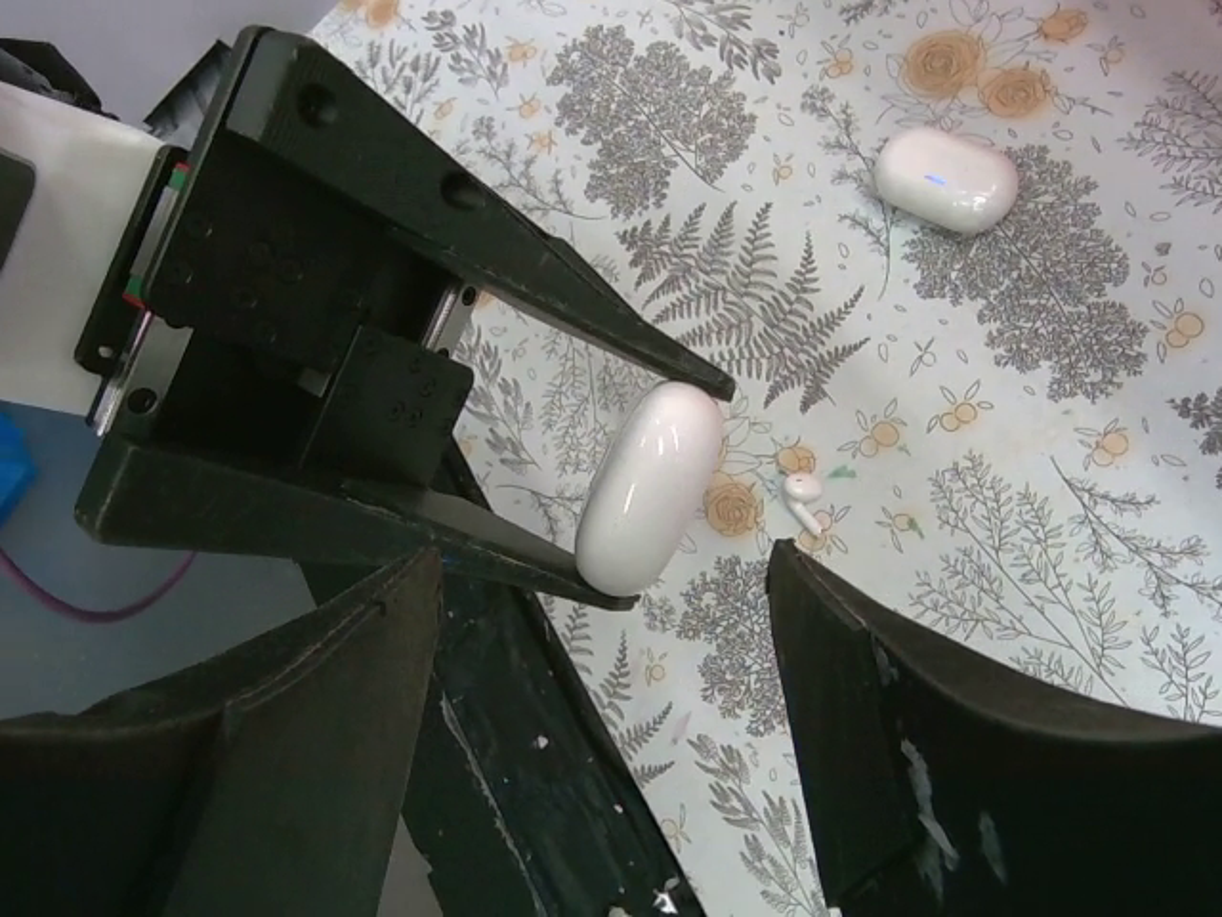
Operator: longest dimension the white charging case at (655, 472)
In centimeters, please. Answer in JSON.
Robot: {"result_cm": 5}
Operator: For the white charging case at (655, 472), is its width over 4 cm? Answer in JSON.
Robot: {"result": false}
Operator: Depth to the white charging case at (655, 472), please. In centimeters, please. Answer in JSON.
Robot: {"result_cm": 17}
